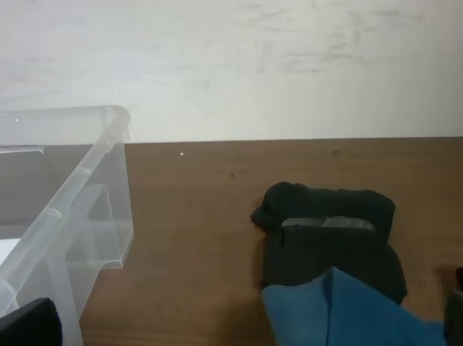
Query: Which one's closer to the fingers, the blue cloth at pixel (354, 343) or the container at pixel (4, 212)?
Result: Should be the blue cloth.
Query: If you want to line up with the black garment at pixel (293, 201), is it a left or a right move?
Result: Easy: right.
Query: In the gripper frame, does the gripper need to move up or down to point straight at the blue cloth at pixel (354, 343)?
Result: Go down.
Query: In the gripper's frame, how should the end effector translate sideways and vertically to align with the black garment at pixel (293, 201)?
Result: Move 6.0 cm right and 11.5 cm down.
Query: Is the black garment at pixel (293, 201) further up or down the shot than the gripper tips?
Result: In the shot, the black garment at pixel (293, 201) appears further up.
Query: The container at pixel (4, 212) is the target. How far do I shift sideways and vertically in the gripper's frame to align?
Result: The gripper should go 27.6 cm left and 14.2 cm down.
